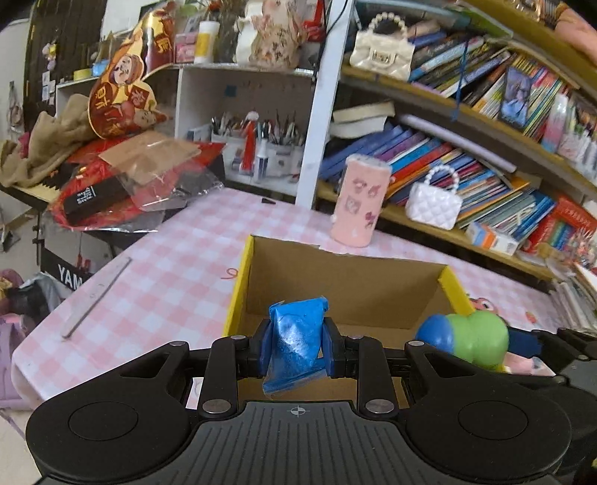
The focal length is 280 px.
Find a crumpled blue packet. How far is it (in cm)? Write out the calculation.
Pixel: (297, 343)
Edges: (294, 387), (296, 301)
Span in the image = sqrt((296 - 294)^2 + (387 - 301)^2) = 86 px
Physical span ≈ 4.5 cm
Depth = focal length * physical span / span in the image = 280 * 4.5 / 86 = 14.7 cm
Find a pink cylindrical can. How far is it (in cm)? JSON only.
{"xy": [360, 201], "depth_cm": 48.0}
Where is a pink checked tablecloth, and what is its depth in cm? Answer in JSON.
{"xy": [168, 261], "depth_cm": 40.3}
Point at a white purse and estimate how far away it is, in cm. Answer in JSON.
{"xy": [435, 203], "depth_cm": 56.6}
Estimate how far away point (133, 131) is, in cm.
66.3
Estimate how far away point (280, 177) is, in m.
0.749
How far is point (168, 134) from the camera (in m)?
0.714
